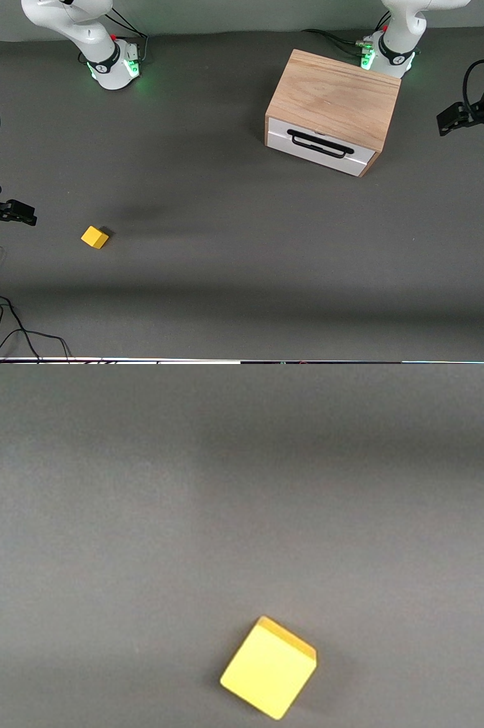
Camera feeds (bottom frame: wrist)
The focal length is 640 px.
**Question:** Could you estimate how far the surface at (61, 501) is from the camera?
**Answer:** About 50.0 cm.

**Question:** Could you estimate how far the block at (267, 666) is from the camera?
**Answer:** About 43.2 cm.

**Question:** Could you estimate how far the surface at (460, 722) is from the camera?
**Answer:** About 47.3 cm.

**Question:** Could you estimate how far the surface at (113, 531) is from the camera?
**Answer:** About 49.6 cm.

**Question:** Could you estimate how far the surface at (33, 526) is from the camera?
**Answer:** About 50.2 cm.

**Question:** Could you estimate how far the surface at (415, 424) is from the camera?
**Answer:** About 47.3 cm.

